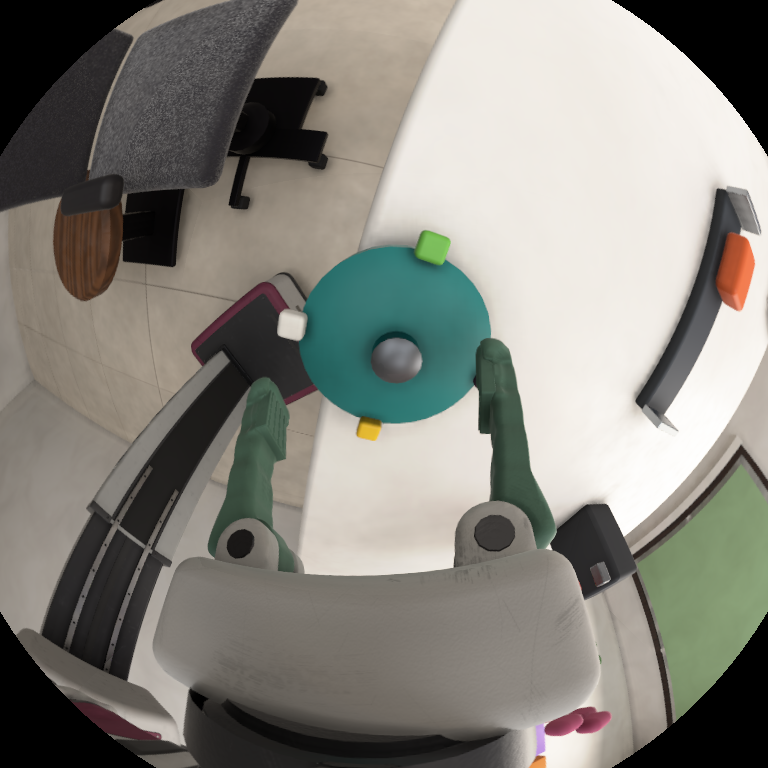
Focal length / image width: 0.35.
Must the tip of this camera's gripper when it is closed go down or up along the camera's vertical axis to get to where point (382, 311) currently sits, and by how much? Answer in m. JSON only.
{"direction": "up", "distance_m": 0.038}

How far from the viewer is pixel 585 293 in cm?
15.9

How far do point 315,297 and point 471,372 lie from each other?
0.10 m

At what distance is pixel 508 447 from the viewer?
71 mm

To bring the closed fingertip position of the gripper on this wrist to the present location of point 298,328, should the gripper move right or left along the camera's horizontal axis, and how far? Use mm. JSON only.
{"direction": "left", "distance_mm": 44}

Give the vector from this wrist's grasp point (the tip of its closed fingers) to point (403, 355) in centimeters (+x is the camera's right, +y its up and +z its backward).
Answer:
(1.5, 1.3, -0.5)

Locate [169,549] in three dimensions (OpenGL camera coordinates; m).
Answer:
(-0.441, -0.341, -0.353)

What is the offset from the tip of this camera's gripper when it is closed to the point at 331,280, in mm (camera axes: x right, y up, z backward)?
(-24, 55, -1)

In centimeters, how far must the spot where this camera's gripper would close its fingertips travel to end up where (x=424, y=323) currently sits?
4.3

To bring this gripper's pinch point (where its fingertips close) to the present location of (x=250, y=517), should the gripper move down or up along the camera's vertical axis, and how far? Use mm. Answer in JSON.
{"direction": "down", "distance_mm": 42}

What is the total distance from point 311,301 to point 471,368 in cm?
10.5

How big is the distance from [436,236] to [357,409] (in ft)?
0.39

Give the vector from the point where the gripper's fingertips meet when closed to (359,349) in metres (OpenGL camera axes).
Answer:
(-0.010, 0.018, -0.018)

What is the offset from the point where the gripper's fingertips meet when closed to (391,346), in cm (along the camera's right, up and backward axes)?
(0.8, 1.8, -0.4)

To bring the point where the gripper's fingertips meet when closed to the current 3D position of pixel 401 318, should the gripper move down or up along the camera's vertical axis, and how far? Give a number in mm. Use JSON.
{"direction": "up", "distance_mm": 34}

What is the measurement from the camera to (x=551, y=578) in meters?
0.03

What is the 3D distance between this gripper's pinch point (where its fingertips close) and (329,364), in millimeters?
39

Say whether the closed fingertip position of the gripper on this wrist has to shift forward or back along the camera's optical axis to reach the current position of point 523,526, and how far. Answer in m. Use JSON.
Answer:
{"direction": "back", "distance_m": 0.087}

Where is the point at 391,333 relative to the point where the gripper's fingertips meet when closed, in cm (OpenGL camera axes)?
(0.9, 2.6, -0.9)

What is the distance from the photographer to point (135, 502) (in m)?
0.33
